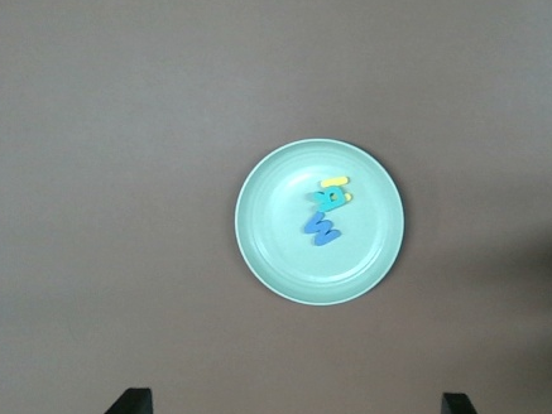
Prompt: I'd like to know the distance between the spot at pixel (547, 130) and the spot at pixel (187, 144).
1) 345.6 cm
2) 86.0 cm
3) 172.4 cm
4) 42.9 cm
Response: 4) 42.9 cm

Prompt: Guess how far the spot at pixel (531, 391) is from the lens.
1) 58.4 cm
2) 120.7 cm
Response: 1) 58.4 cm

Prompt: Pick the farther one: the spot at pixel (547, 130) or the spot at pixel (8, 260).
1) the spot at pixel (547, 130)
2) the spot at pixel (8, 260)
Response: 2) the spot at pixel (8, 260)

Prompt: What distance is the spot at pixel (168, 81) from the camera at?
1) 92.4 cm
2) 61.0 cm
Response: 2) 61.0 cm

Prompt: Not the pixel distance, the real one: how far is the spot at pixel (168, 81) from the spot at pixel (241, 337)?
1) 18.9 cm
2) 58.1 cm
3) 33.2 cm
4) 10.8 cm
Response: 3) 33.2 cm

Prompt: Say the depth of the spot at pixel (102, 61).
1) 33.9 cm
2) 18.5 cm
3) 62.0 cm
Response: 3) 62.0 cm

